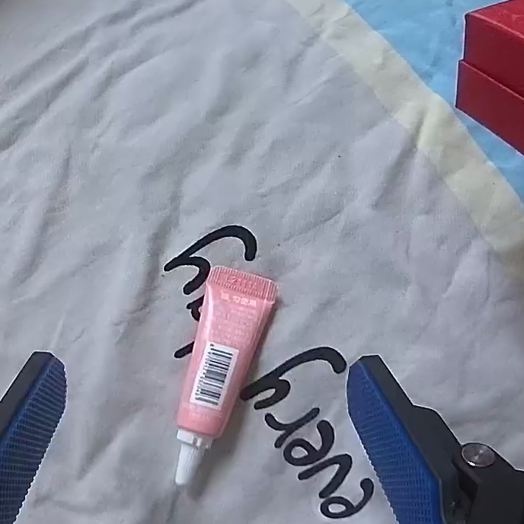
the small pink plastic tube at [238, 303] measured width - 0.019 metres
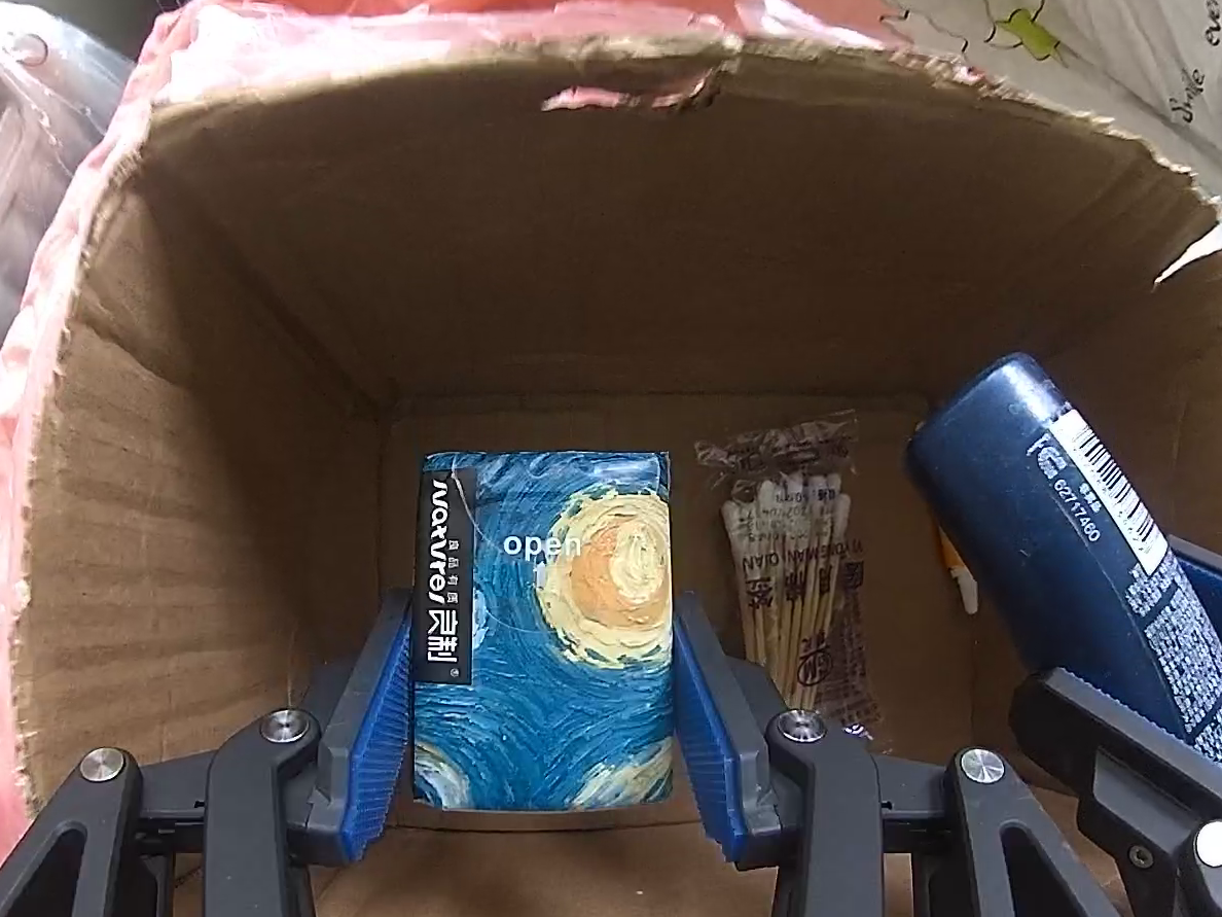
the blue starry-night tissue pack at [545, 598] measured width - 0.043 metres
